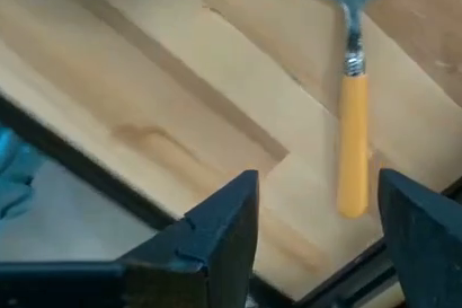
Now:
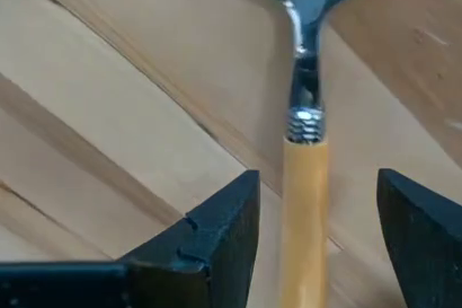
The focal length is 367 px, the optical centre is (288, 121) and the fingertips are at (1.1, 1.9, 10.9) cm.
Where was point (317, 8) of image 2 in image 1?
[358, 2]
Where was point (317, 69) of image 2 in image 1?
[360, 35]
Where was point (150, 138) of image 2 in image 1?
[259, 87]
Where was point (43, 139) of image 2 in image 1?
[193, 95]
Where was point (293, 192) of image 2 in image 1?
[346, 108]
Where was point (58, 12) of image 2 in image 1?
[216, 17]
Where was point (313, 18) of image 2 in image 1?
[358, 9]
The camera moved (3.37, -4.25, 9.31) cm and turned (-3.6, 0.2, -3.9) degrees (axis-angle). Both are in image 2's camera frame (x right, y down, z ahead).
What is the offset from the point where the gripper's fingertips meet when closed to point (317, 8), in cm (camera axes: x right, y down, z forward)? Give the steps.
In image 1: (358, 2)
Lens distortion: small
Without the rotation = (358, 2) rotated by (3.6, -0.2, 3.9) degrees = (367, -19)
Shift in x = 367 - 317 = 50 px
Pixels from centre = 367 - 288 = 79 px
Depth = (focal length · move right - pixels from centre · move ahead) / shift = (367 · 3.37 - 79 · 9.31) / 50 = (1236.79 - 735.49) / 50 = 501.3 / 50 = 10.0 cm
Right of the camera = (x - centre x) · depth / focal length = (317 - 288) · 10.0 / 367 = 0.8 cm
Down from the camera = (y - centre y) · depth / focal length = (8 - 121) · 10.0 / 367 = -3.1 cm
Offset = (right, down, depth) - fingertips = (0.8, -3.1, 10.0) - (1.1, 1.9, 10.9) = (-0.3, -5.0, -0.9) cm
Between the fingers? no
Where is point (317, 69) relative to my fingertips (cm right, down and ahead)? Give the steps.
In image 1: (360, 35)
Lens distortion: small
Without the rotation = (360, 35) rotated by (3.6, -0.2, 3.9) degrees = (366, 16)
Shift in y = 16 - 69 = -53 px
Pixels from centre = 16 - 121 = -105 px
Depth = (focal length · move down - pixels from centre · move ahead) / shift = (367 · (-4.25) - (-105) · 9.31) / (-53) = (-1559.75 - (-977.55)) / (-53) = -582.2 / (-53) = 11.0 cm
Right of the camera = (x - centre x) · depth / focal length = (317 - 288) · 11.0 / 367 = 0.9 cm
Down from the camera = (y - centre y) · depth / focal length = (69 - 121) · 11.0 / 367 = -1.6 cm
Offset = (right, down, depth) - fingertips = (0.9, -1.6, 11.0) - (1.1, 1.9, 10.9) = (-0.2, -3.5, 0.1) cm
Between the fingers? no
